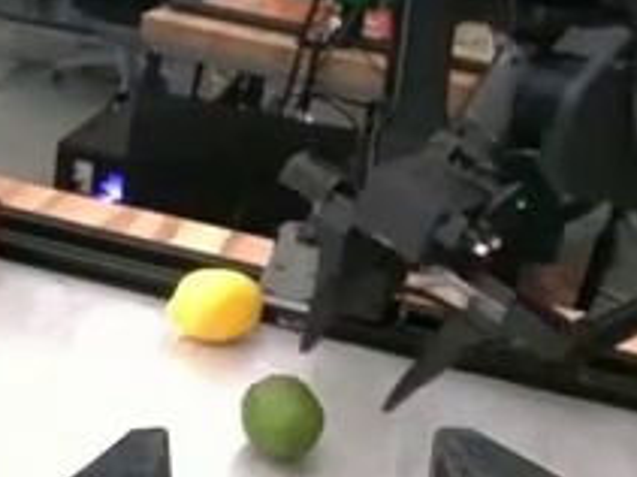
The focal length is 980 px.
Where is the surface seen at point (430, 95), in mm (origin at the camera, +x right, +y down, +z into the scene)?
(59, -77, 549)

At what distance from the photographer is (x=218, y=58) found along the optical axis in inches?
79.37

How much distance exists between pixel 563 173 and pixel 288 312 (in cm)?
31.6

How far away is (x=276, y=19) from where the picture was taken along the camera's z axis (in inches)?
82.25

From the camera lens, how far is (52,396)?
584 mm

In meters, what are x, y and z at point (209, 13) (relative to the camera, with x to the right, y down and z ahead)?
(-0.240, -0.480, 2.123)

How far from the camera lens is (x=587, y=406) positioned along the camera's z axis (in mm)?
736

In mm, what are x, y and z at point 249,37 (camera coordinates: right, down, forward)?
(-146, -401, 1994)

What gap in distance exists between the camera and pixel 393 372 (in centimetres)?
71.5

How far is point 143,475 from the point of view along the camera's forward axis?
88mm

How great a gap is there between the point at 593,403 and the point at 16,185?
52.9 cm

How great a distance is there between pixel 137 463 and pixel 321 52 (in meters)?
1.825

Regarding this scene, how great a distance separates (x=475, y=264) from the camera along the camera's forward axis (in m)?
0.521

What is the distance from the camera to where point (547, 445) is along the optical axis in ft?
2.185

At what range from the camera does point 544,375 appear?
74.3 centimetres

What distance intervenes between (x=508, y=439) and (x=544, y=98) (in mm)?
268
